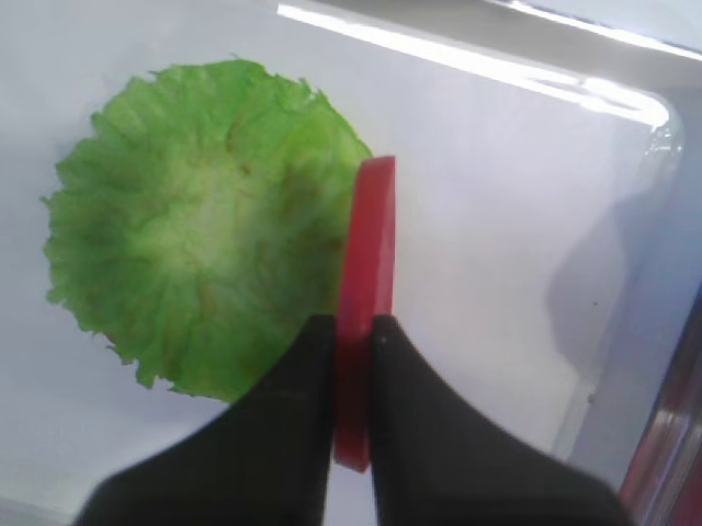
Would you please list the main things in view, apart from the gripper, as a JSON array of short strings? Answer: ["frilly green lettuce leaf", "thin red item", "white surface"]
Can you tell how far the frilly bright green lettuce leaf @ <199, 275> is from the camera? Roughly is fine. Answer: 0.19 meters
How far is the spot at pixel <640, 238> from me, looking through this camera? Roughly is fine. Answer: 0.21 meters
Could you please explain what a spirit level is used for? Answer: A spirit level is used to check whether a surface is perfectly horizontal or vertical.
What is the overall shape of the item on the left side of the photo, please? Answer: Roughly round, with a ragged edge
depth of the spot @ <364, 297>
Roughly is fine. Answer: 0.11 meters
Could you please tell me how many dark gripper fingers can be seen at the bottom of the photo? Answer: Two fingers
